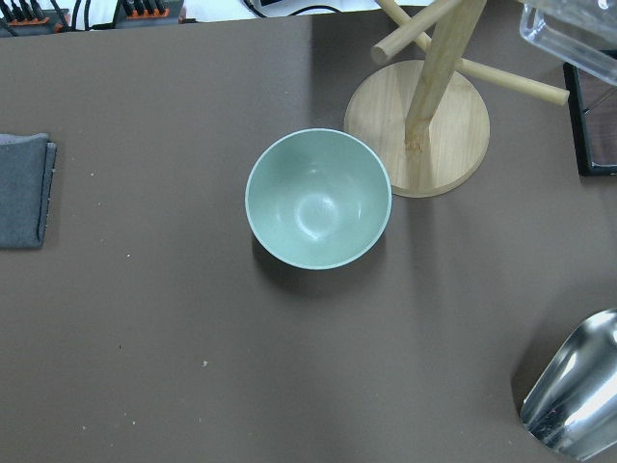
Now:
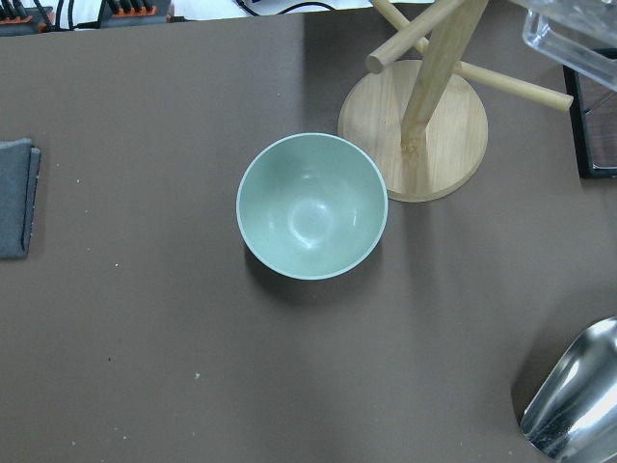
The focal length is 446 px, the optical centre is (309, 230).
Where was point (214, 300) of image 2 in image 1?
[222, 290]
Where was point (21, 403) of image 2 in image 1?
[34, 388]
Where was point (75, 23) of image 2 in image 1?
[91, 24]
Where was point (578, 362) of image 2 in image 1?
[576, 354]
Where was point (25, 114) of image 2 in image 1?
[42, 110]
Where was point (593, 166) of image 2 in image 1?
[592, 164]
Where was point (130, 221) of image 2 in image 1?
[142, 213]
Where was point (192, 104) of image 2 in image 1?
[203, 102]
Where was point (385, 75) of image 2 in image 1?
[389, 74]
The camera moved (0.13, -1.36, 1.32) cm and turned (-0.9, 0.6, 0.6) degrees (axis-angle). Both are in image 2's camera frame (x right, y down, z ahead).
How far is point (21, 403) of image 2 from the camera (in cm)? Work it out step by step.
Same point in image 1: (34, 388)
Lens distortion: small
With the camera's turn undone = (34, 388) rotated by (0.9, -0.6, -0.6) degrees = (31, 384)
Parallax in y = 384 − 403 = -19 px
Pixels from centre = 384 − 230 = 154 px
Depth = (focal length × move down − pixels from centre × move ahead) / parallax = (446 × (-1.36) − 154 × 1.32) / (-19) = (-606.56 − 203.28) / (-19) = -809.84 / (-19) = 42.6 cm
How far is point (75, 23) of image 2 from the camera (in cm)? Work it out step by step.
Same point in image 1: (91, 24)
Lens distortion: small
With the camera's turn undone = (91, 24) rotated by (0.9, -0.6, -0.6) degrees = (81, 17)
Parallax in x = 81 − 75 = 6 px, too small to triangulate
Depth by eye ≈ 57.8 cm
